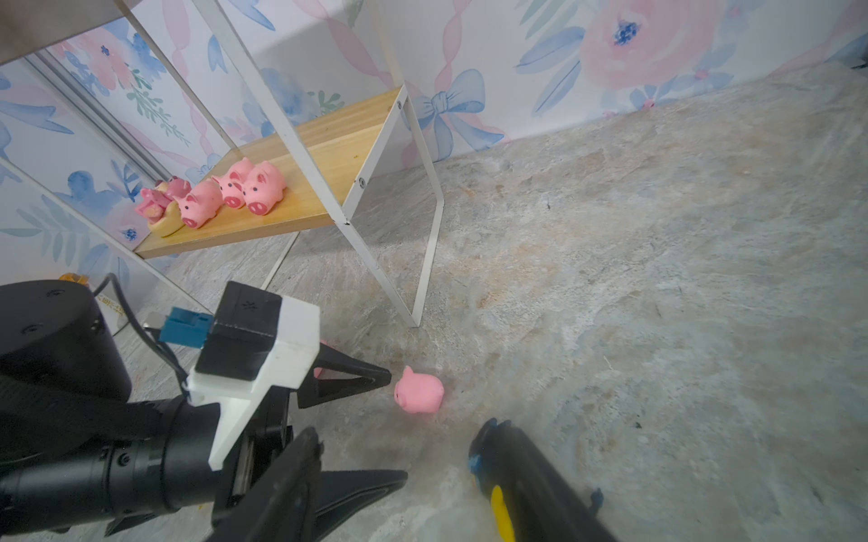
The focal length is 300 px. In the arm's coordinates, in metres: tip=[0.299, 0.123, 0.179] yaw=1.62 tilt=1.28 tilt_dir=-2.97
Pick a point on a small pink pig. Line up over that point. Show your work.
Small pink pig: pixel (263, 187)
Spot straight below the gripper: (507, 531)
Offset right in the picture ~ -0.130 m
Offset up in the picture ~ 0.195 m
Picture right, in the arm's axes = (cos(yaw), sin(yaw)) = (cos(1.62), sin(1.62)) = (-0.049, 0.999)
Picture up, in the arm's axes = (-sin(yaw), cos(yaw)) = (-0.999, -0.049)
Move = offset right * picture right + offset up * picture up = -0.130 * (-0.049, 0.999) + 0.195 * (-0.999, -0.049) = (-0.188, -0.139) m
New position = tip + move = (0.299, 0.123) + (-0.188, -0.139) = (0.111, -0.016) m
Length of the move = sqrt((-0.188)**2 + (-0.139)**2) = 0.234 m
Lined up before moving (within 0.02 m)? 0.234 >= 0.02, so no
